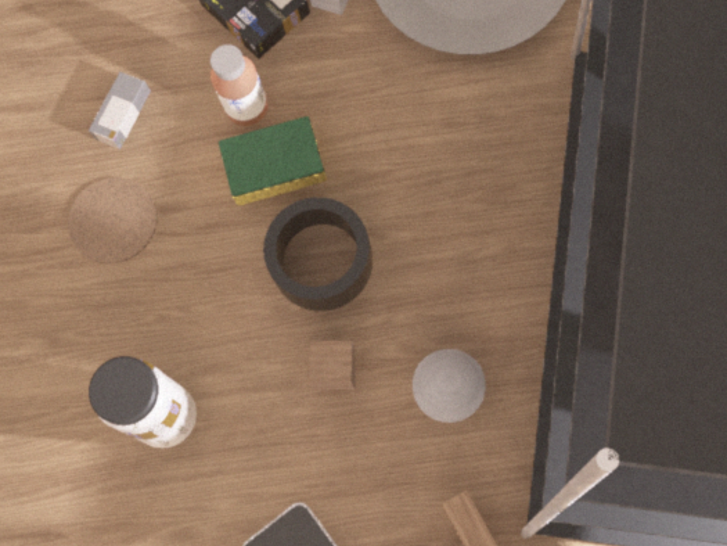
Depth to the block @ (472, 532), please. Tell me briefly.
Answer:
1.022m.
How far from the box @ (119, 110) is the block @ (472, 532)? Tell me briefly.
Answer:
About 0.539m.
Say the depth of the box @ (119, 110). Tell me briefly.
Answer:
The depth is 1.168m.
